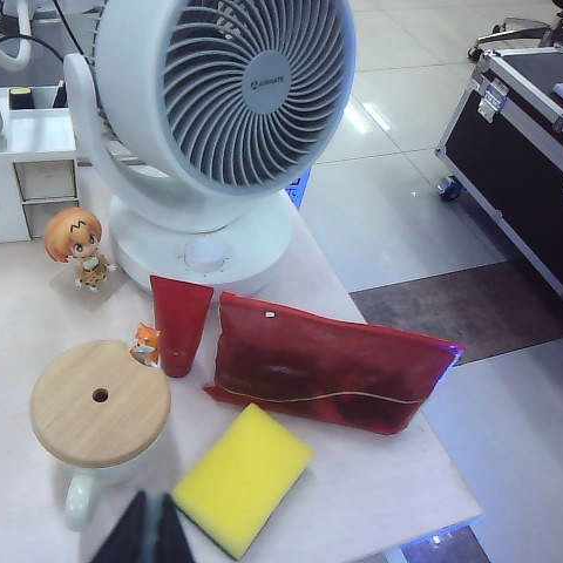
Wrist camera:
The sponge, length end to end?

105mm

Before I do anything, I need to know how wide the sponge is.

66mm

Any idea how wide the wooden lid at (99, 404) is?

101mm

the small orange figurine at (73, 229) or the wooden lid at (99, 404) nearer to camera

the wooden lid

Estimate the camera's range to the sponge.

416mm

